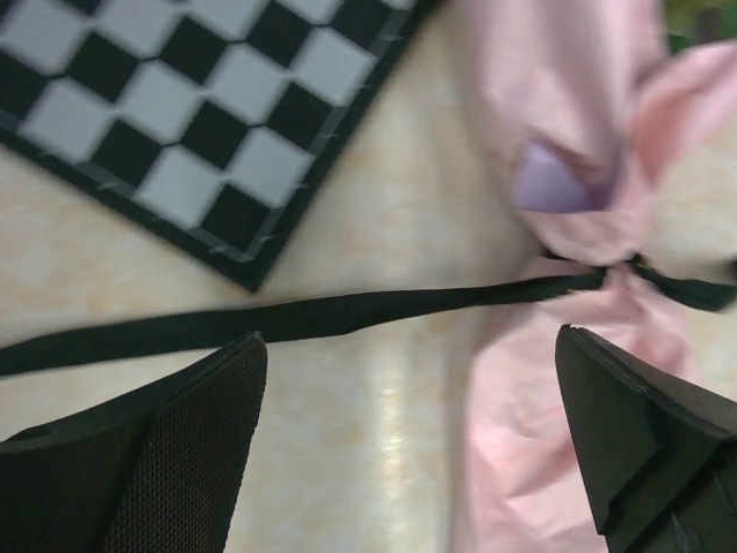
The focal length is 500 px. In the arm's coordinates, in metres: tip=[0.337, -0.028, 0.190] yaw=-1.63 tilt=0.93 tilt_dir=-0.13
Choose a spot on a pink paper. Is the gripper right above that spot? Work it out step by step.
Pink paper: pixel (597, 106)
Spot straight below the gripper: (390, 322)
Gap right in the picture ≈ 0.093 m
Gap up in the picture ≈ 0.106 m
Picture right, in the arm's axes = (cos(yaw), sin(yaw)) = (cos(-1.63), sin(-1.63)) = (-0.059, -0.998)
Picture up, in the arm's axes = (-sin(yaw), cos(yaw)) = (0.998, -0.059)
Move = gap right × picture right + gap up × picture up = 0.093 × (-0.059, -0.998) + 0.106 × (0.998, -0.059) = (0.100, -0.099) m
New position = tip + move = (0.337, -0.028) + (0.100, -0.099) = (0.437, -0.127) m
Distance to move = √(0.100² + (-0.099)²) = 0.141 m
Lined up (within 0.02 m)? 0.141 ≥ 0.02, so no
